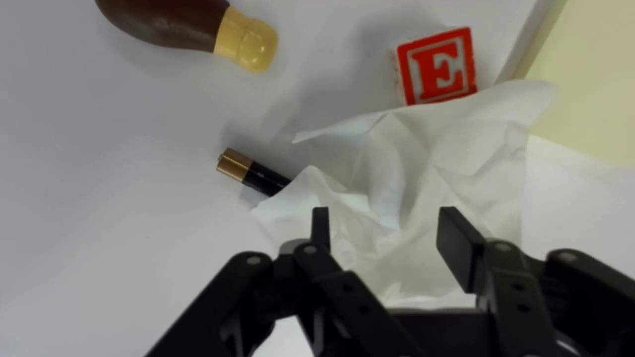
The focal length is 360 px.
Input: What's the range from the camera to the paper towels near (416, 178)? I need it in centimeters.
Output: 17.0 cm
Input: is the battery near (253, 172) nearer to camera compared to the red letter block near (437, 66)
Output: no
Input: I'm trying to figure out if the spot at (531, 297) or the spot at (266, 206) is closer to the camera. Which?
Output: the spot at (531, 297)
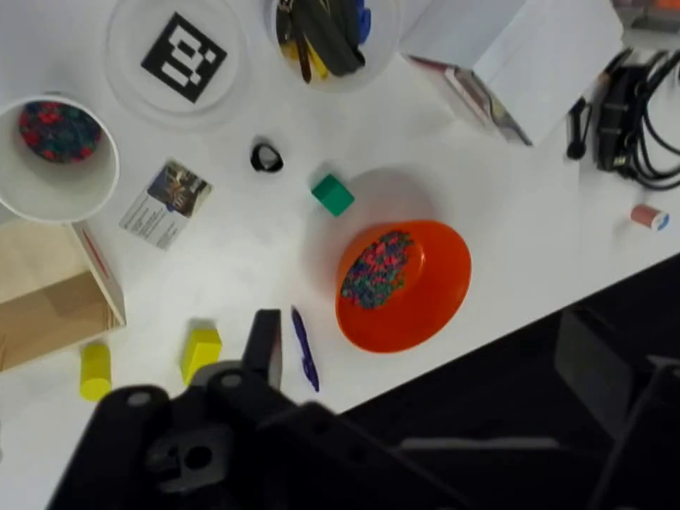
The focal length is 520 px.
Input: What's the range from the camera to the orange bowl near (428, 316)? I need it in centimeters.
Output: 65.6 cm
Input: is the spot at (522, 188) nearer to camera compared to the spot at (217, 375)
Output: no
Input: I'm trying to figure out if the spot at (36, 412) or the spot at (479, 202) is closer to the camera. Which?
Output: the spot at (36, 412)
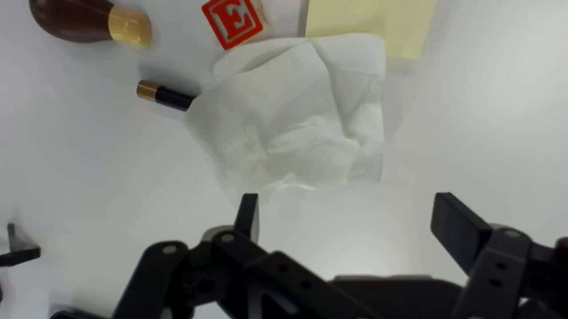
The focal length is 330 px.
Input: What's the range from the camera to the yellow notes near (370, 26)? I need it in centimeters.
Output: 21.3 cm
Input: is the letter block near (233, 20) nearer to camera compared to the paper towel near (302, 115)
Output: yes
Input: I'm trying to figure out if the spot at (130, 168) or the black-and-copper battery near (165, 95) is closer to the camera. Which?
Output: the black-and-copper battery near (165, 95)
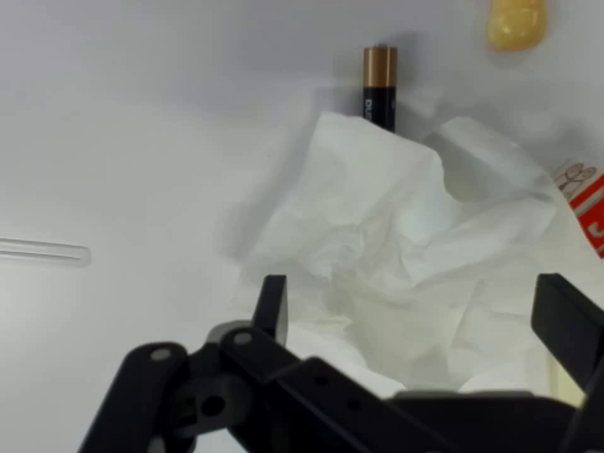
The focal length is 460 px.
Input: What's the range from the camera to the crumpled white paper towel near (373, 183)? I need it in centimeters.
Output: 19.2 cm
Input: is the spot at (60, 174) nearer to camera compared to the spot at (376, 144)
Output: no
